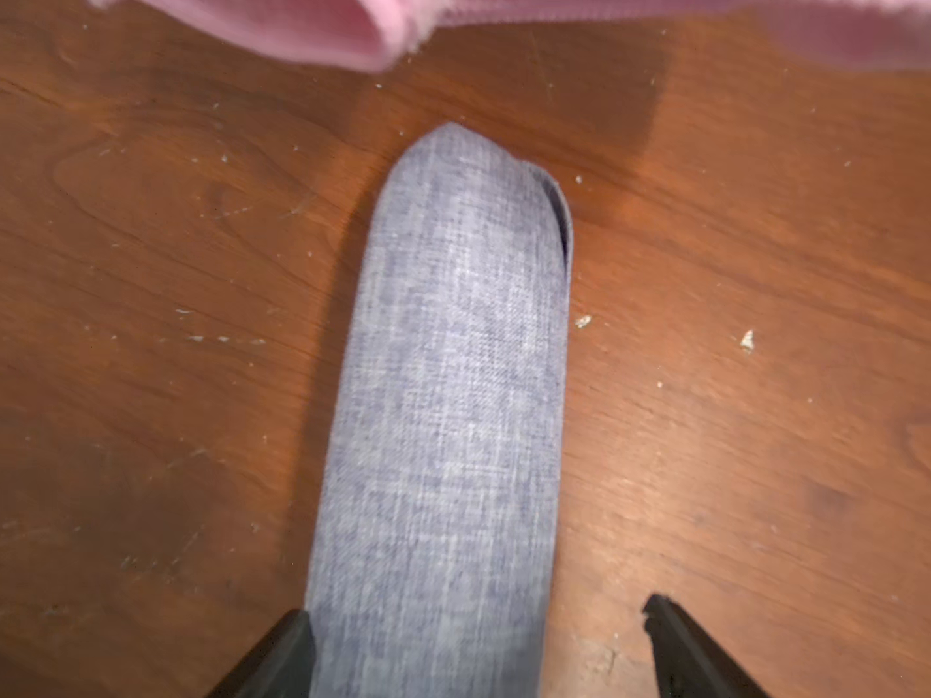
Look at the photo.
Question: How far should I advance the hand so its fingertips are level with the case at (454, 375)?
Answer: 35 mm.

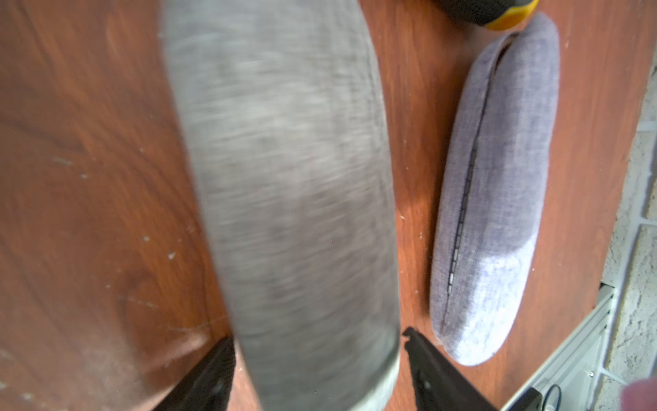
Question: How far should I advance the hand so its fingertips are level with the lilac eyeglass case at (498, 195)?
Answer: 28 mm.

